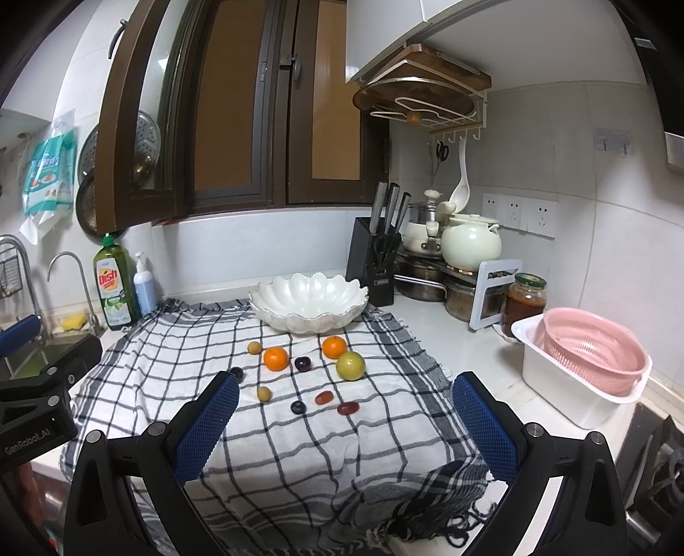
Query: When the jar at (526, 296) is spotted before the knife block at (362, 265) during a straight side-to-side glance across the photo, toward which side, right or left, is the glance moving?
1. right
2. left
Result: 2
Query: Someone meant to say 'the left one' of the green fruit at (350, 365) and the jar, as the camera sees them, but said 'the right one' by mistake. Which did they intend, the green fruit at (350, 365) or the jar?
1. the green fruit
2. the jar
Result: 1
